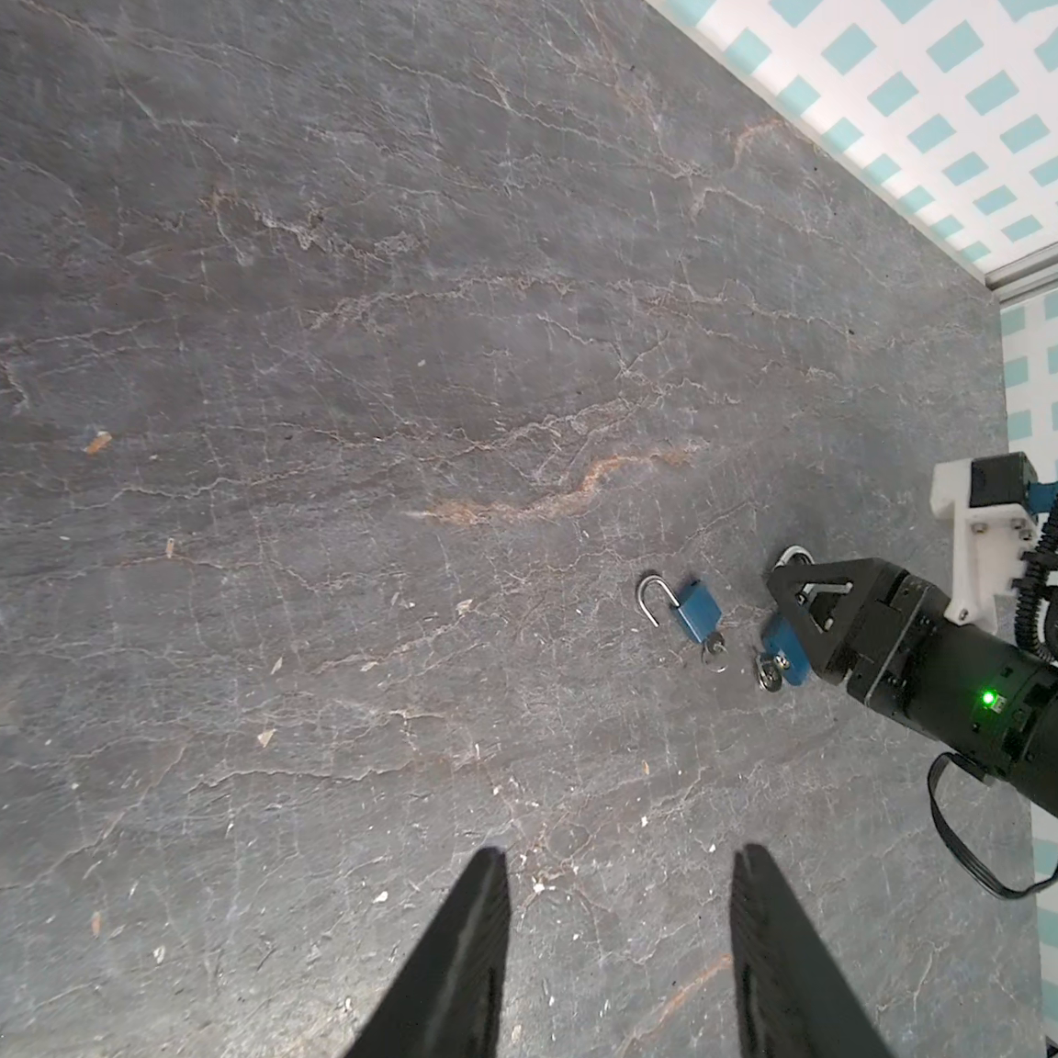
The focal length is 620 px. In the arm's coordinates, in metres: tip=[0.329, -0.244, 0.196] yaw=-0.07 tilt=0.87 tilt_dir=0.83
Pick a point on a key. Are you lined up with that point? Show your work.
Key: at (772, 677)
Spot straight below the gripper: (330, 745)
Gap right in the picture ≈ 0.259 m
Gap up in the picture ≈ 0.017 m
Picture right, in the arm's axes = (cos(yaw), sin(yaw)) = (cos(-0.07), sin(-0.07)) = (0.998, -0.070)
Picture up, in the arm's axes = (-sin(yaw), cos(yaw)) = (0.070, 0.998)
Move = gap right * picture right + gap up * picture up = 0.259 * (0.998, -0.070) + 0.017 * (0.070, 0.998) = (0.260, -0.001) m
Target = tip + move = (0.329, -0.244) + (0.260, -0.001) = (0.589, -0.245) m
Distance to move = sqrt(0.260^2 + (-0.001)^2) = 0.260 m
Lined up (within 0.02 m)? 0.260 >= 0.02, so no
